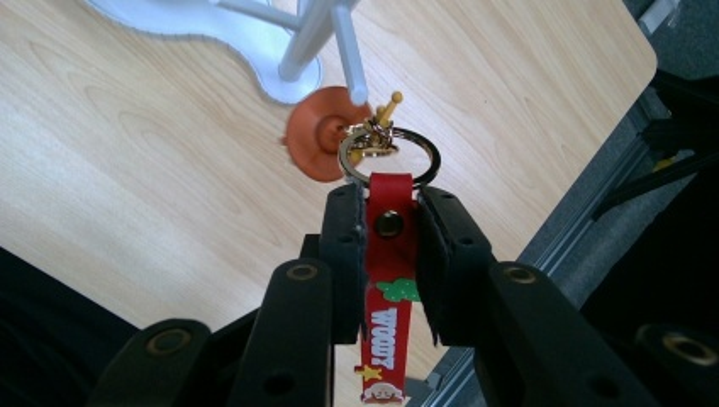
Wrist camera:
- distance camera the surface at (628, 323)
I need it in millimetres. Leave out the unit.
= 1283
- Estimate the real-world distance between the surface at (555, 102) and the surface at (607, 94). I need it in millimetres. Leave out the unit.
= 80
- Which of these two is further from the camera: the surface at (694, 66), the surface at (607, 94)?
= surface at (694, 66)
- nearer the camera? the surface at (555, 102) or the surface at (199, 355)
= surface at (199, 355)
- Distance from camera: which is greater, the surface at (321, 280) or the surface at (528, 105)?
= surface at (528, 105)
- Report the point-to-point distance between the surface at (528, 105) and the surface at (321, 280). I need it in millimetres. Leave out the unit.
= 417
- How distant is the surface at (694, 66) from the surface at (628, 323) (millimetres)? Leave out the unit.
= 992
